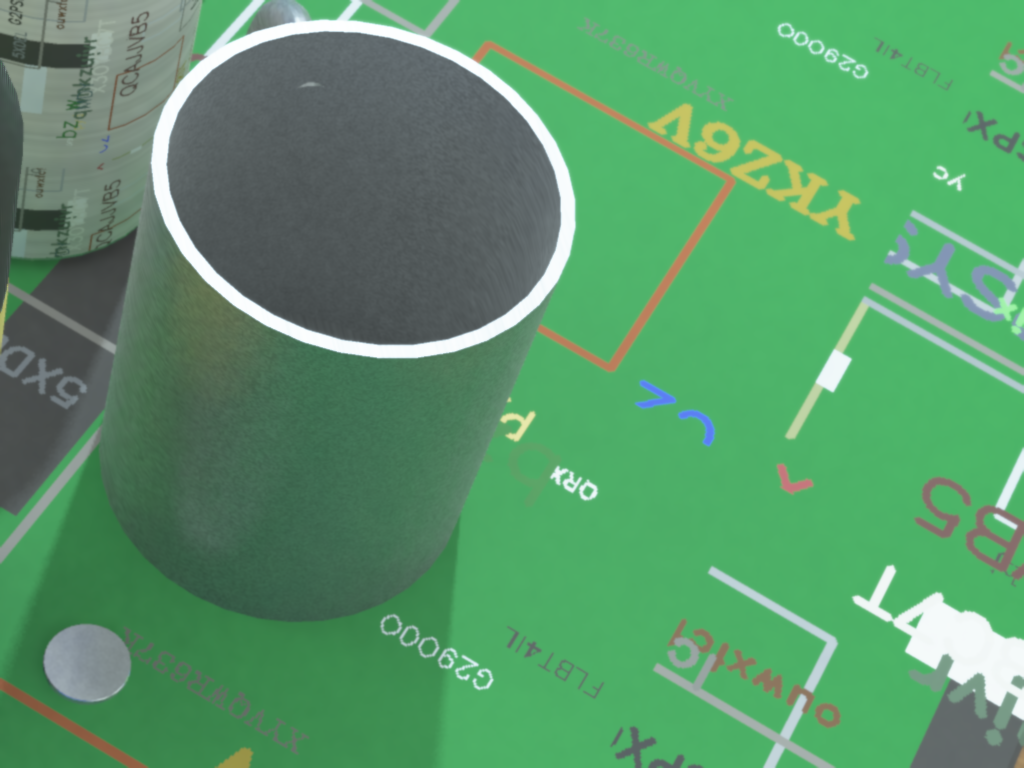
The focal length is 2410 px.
- Guess how far the mug at (341,243) is from the lens. [centimeters]
- Around 60.0 cm.
- What is the depth value of the spot at (915,185)? [centimeters]
- Looks like 71.0 cm.
- How far does the camera sit from the coin at (86,664)? [centimeters]
- Somewhere near 55.6 cm.
- depth from camera for the spot at (785,390)
[centimeters]
- I'd say 65.4 cm.
- What's the extra depth of the spot at (134,227) beyond the spot at (383,36)? [centimeters]
- by 8.7 cm
